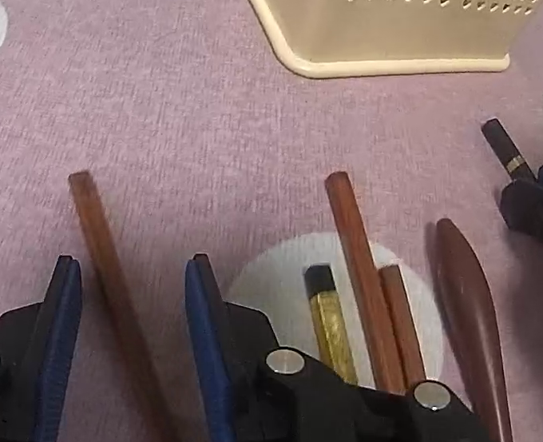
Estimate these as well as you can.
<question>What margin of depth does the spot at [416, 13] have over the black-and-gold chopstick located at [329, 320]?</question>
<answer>3.8 centimeters</answer>
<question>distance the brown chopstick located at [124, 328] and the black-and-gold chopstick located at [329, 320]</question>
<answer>5.5 centimeters</answer>
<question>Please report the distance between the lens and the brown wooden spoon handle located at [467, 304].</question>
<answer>13.9 centimeters</answer>
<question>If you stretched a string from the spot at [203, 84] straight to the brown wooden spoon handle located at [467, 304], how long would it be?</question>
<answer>11.5 centimeters</answer>
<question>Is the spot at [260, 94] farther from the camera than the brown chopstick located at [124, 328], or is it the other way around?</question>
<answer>the spot at [260, 94]</answer>
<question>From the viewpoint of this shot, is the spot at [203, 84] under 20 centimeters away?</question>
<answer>yep</answer>
